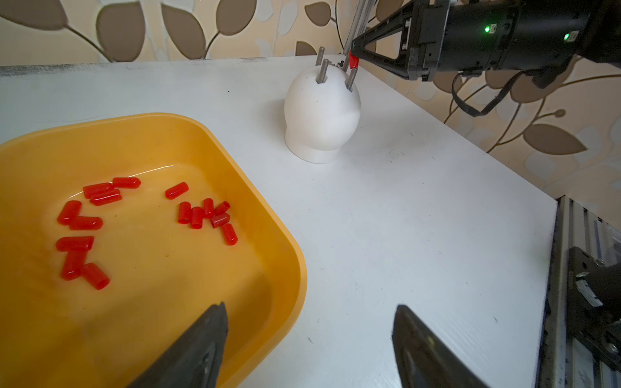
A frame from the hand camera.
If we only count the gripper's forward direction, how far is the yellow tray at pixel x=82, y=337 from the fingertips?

Looks like 35 mm.

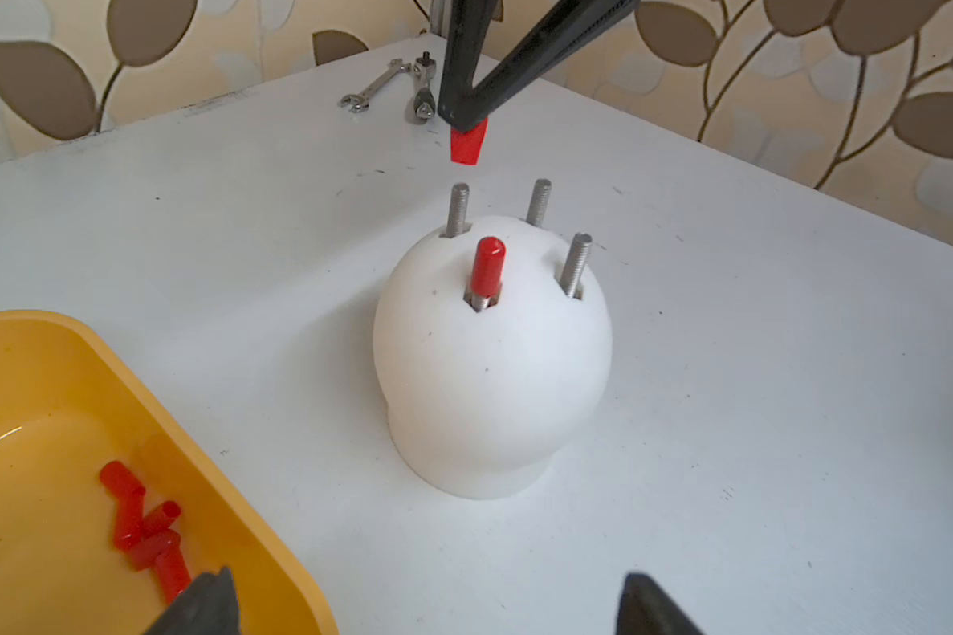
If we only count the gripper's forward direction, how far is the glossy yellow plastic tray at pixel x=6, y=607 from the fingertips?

Looks like 81 mm.

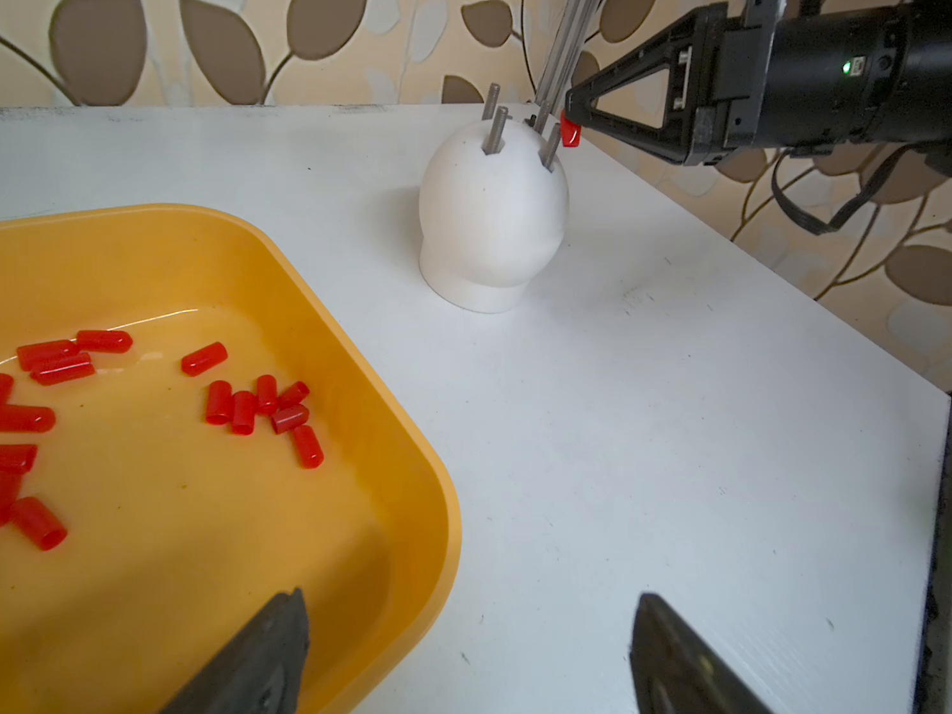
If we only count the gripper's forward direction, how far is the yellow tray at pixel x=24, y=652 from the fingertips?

Looks like 35 mm.

